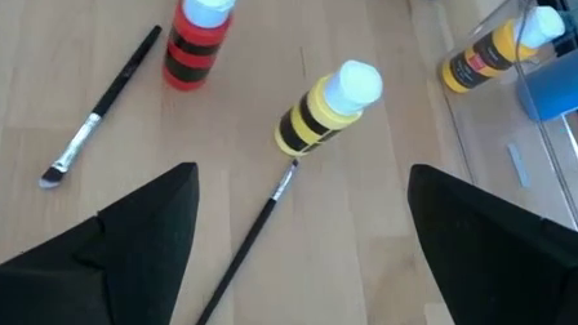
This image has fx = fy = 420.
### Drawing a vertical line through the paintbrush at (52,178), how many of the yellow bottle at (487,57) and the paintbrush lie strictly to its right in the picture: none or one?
One

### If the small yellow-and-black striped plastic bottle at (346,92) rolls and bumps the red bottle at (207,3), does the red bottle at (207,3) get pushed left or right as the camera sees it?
Left

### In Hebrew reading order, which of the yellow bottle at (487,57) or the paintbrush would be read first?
The yellow bottle

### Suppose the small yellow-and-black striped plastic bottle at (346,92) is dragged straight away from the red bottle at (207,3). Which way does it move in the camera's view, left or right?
Right

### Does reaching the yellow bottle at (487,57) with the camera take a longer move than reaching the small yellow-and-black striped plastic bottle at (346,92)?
Yes

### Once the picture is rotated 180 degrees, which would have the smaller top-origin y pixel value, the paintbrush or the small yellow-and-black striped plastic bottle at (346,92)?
The paintbrush

